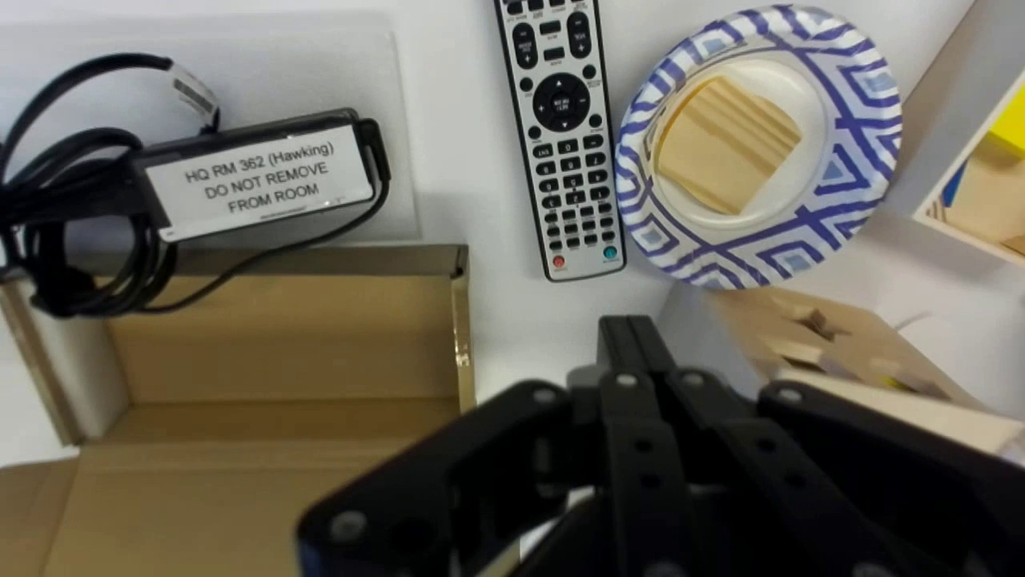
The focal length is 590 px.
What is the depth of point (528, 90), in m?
0.316
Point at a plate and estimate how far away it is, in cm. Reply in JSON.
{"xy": [791, 50], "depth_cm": 31.0}
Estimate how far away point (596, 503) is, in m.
0.094
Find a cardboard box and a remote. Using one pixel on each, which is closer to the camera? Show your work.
Cardboard box: pixel (233, 401), depth ≈ 41.1 cm
Remote: pixel (549, 26), depth ≈ 30.2 cm
Depths: 30.2 < 41.1
Answer: remote
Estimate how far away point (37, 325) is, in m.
0.328
